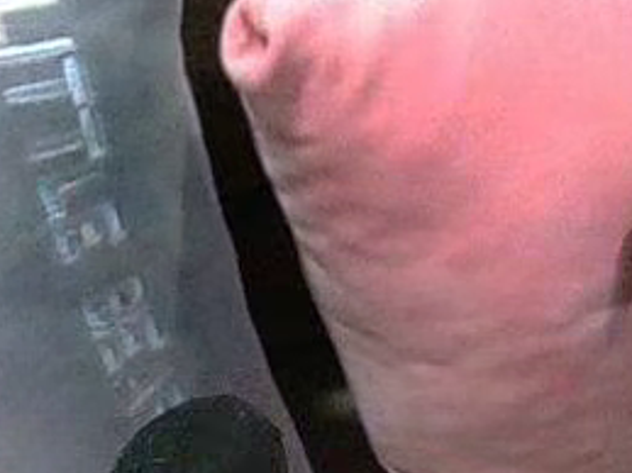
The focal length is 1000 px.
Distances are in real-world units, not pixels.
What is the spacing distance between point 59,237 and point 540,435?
233mm

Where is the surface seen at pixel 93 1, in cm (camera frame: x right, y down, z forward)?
(-6.2, -6.5, 30.0)

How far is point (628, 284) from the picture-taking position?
388 millimetres

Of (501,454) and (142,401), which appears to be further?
(501,454)

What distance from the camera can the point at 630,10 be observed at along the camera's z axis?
35.8 cm

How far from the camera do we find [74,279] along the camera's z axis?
31.6cm

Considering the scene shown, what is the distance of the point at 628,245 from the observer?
0.380 metres

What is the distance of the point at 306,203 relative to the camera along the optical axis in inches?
14.67

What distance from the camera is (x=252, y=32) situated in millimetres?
342

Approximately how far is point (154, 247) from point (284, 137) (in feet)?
0.198

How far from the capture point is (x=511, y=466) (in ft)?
1.482

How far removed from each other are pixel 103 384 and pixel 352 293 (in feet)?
0.358

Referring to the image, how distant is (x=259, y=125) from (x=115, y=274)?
0.245 feet

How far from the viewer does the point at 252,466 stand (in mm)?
89

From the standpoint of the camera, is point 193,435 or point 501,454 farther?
point 501,454

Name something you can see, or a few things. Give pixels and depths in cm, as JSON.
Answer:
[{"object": "pink pillow", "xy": [511, 157], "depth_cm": 35.6}]

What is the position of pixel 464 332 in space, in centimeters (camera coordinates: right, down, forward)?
(6.0, 3.9, 39.2)

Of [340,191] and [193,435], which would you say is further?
[340,191]
